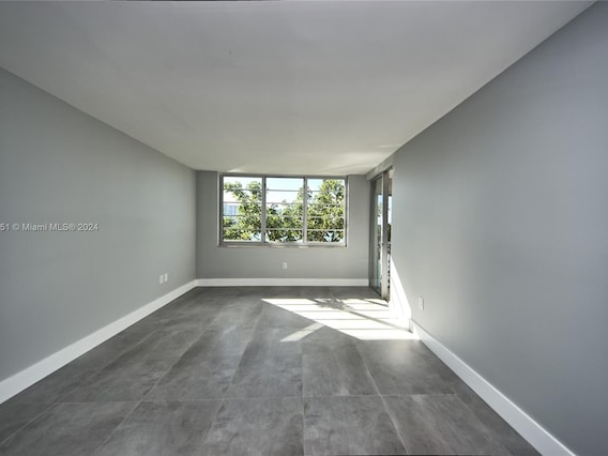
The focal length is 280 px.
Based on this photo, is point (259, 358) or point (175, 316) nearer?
point (259, 358)

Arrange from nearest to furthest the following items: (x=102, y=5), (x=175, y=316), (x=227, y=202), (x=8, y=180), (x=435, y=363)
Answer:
(x=102, y=5) < (x=8, y=180) < (x=435, y=363) < (x=175, y=316) < (x=227, y=202)

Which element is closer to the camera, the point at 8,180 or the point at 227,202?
the point at 8,180

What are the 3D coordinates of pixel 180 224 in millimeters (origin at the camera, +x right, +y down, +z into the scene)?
(-2276, -69, 5138)

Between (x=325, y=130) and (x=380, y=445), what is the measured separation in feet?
9.31

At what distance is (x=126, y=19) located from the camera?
4.88 ft

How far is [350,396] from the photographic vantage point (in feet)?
7.05

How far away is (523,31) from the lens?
1.55 meters

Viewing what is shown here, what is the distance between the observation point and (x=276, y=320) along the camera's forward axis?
3.83 meters

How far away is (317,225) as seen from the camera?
6.15 meters

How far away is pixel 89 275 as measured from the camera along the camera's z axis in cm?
291

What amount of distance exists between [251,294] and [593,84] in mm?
4952

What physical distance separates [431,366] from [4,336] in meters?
3.49

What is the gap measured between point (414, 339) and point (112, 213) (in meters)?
3.84

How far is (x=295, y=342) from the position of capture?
3.14 m

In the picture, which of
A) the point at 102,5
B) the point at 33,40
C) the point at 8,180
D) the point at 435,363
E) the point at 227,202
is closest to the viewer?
the point at 102,5

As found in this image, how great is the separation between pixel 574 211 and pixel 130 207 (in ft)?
14.0

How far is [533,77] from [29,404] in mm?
4075

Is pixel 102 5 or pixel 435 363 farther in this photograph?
pixel 435 363

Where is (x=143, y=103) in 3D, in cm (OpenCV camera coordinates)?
(-145, -113, 253)

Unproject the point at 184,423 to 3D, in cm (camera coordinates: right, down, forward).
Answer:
(-79, 130, 185)

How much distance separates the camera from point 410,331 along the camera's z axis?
137 inches

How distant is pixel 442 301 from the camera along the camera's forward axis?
2769 millimetres
